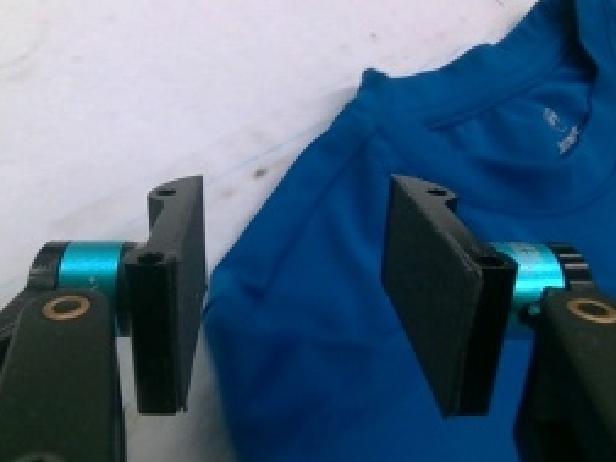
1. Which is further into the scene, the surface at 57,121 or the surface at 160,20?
I'd go with the surface at 160,20.
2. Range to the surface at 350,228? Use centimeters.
That's 15 centimetres.
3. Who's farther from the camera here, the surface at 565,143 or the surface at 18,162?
I'd go with the surface at 565,143.
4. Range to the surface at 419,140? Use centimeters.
The depth is 16 centimetres.
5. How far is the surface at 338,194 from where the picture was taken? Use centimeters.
It's 15 centimetres away.
